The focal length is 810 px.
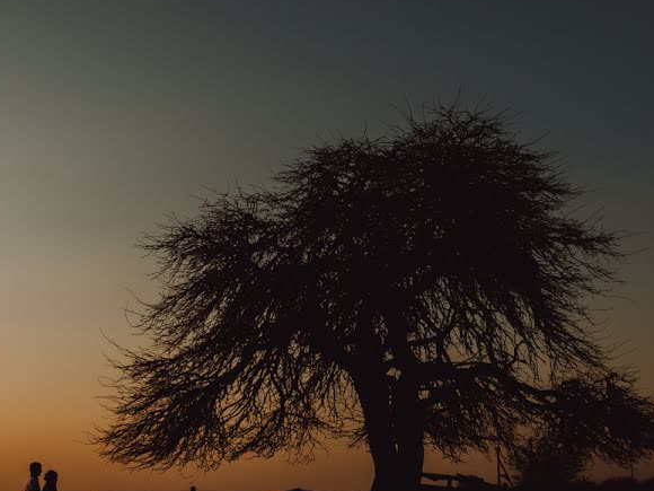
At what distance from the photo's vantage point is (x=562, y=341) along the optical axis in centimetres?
1951

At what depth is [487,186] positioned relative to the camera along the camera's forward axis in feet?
63.9

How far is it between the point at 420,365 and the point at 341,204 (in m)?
4.28

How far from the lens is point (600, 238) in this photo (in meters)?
20.8

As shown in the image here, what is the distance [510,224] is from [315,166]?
16.3ft

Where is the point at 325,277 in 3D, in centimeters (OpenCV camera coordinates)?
(-5, 75, 1926)

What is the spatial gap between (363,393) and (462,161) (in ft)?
19.7

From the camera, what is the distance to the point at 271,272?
64.3 ft

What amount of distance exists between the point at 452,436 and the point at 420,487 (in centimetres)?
597

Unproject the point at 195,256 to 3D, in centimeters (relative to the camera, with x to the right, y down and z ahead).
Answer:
(-338, 29, 2061)

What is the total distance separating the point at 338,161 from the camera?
67.0 ft

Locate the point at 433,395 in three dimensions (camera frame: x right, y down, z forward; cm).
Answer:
(249, 353, 1916)

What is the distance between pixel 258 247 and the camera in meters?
20.1

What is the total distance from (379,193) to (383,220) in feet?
2.40

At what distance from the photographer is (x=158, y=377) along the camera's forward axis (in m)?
19.2

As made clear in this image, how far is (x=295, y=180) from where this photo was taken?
68.3 feet

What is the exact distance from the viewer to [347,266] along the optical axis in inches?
753

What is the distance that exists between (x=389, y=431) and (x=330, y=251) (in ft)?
14.8
